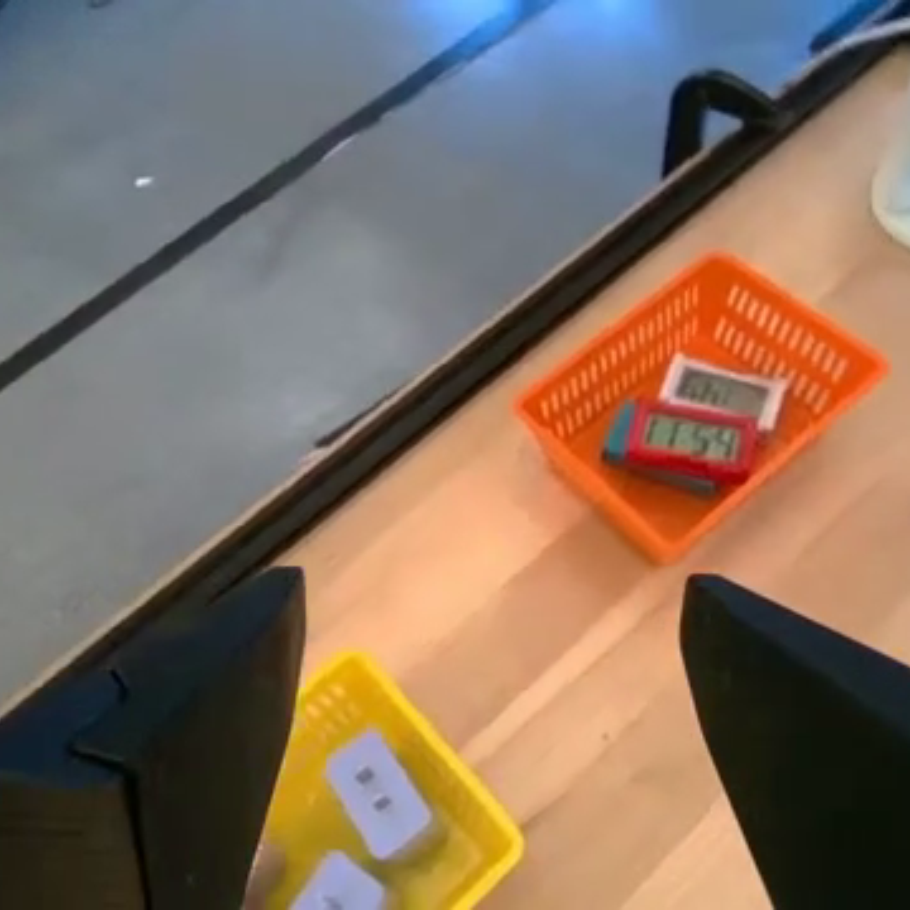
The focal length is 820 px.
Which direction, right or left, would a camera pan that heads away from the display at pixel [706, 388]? left
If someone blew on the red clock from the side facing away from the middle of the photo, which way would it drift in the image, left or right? left
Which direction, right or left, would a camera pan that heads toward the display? right
